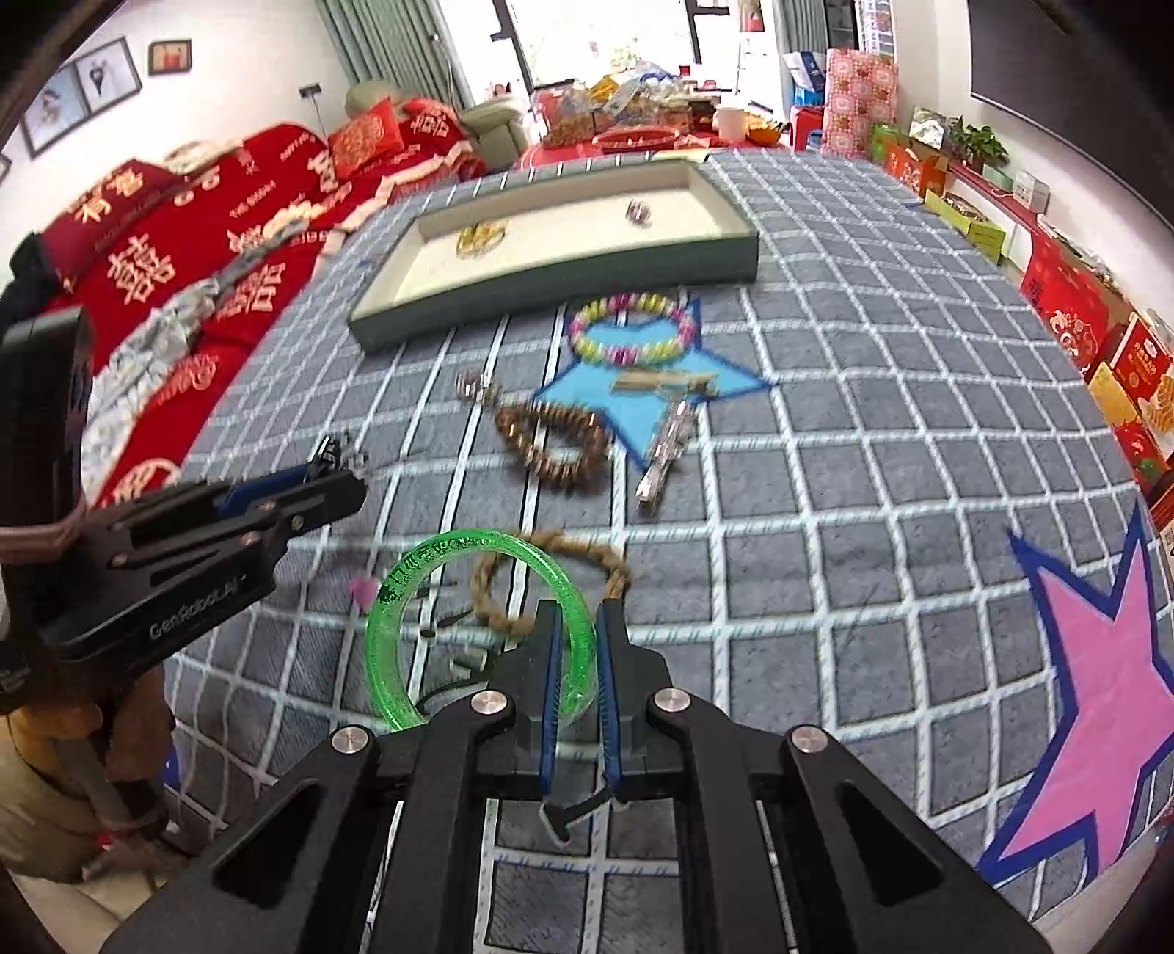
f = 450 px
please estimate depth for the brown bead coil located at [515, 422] I'd say 206 mm.
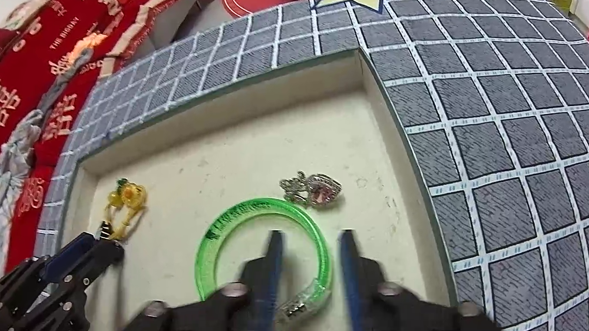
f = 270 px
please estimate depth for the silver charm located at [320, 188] I'd say 139 mm.
